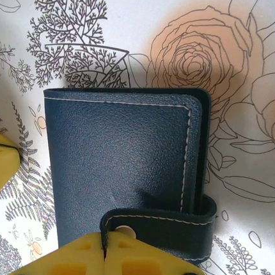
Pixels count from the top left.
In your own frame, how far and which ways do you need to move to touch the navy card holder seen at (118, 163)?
right 0.6cm, up 2.4cm, forward 1.9cm
